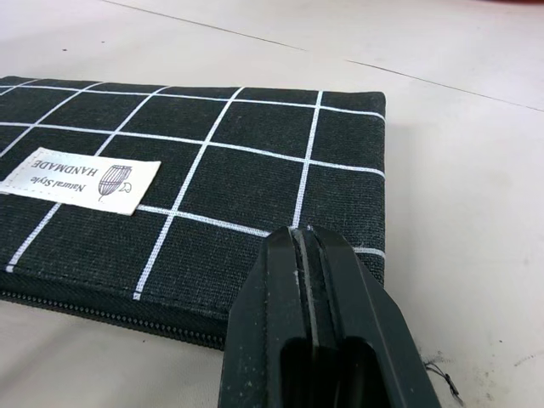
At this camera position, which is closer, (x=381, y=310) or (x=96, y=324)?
(x=381, y=310)

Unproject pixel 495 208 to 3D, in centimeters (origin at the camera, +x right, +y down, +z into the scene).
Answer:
(9.7, 0.2, 14.1)

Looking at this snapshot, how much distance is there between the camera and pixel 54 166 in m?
0.133

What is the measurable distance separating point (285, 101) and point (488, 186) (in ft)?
0.331

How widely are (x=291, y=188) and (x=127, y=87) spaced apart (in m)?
0.120

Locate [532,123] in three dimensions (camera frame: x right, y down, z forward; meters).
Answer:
(0.150, -0.045, 0.187)

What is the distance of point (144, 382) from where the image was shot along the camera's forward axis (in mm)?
95

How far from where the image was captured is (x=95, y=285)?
0.096 meters

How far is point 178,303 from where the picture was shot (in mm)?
91

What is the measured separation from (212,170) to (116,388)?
0.250 ft

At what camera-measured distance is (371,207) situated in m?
0.115

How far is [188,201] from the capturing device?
0.115 meters

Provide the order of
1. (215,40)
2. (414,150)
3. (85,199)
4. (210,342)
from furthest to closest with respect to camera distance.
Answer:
(215,40) > (414,150) > (85,199) > (210,342)

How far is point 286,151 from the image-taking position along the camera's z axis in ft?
0.441

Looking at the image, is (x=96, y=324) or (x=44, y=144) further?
(x=44, y=144)

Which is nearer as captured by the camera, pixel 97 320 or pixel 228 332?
pixel 228 332

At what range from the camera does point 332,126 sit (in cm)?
14.7

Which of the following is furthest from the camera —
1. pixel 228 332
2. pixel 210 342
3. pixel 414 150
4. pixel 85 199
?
pixel 414 150

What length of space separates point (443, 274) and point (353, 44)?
217 mm

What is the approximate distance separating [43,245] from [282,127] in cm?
9.9

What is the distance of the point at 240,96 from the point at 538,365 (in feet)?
0.503

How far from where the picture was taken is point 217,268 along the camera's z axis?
97 mm

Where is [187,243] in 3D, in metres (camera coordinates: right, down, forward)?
(-0.025, 0.012, 0.103)
